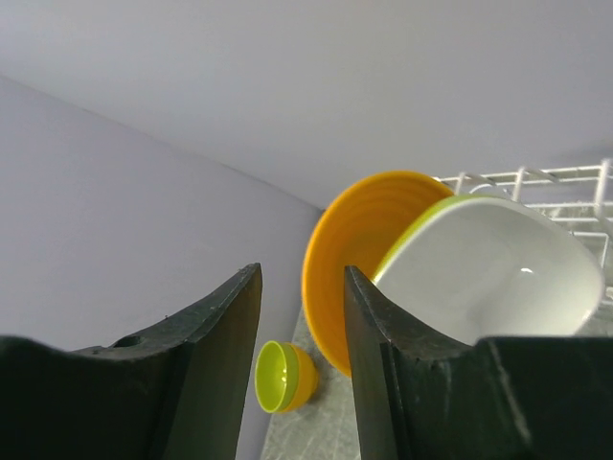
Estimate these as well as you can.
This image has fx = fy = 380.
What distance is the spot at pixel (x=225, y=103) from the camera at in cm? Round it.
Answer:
45 cm.
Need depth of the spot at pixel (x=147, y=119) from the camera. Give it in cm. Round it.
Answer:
Roughly 58 cm from the viewpoint.
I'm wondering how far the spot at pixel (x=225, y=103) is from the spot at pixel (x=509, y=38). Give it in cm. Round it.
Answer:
I'd say 32 cm.
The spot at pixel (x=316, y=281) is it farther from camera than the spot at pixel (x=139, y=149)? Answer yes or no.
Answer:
no
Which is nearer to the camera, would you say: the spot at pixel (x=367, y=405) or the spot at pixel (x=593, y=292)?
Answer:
Going with the spot at pixel (x=367, y=405).
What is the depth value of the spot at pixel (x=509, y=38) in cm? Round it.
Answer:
Roughly 23 cm from the viewpoint.
